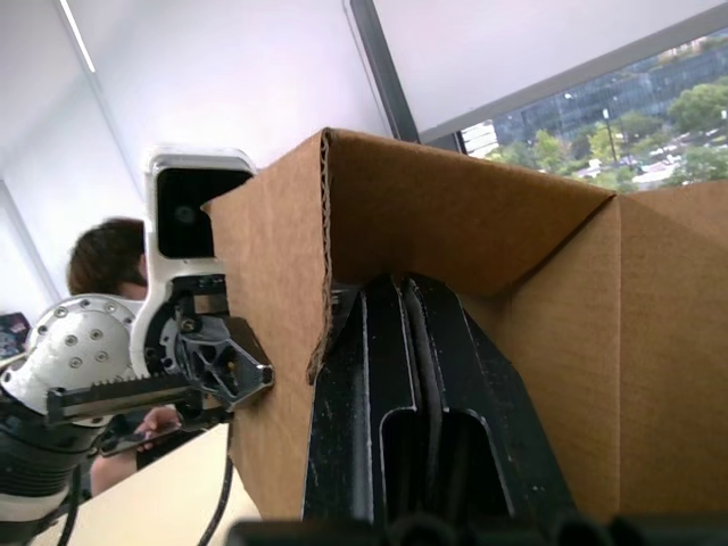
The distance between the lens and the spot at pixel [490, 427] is 2 inches.
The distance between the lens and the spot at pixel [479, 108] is 35 inches.
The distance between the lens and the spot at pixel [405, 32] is 36 inches.
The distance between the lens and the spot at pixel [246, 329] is 5 inches.
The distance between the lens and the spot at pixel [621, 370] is 4 inches.
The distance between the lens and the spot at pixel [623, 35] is 27 inches.
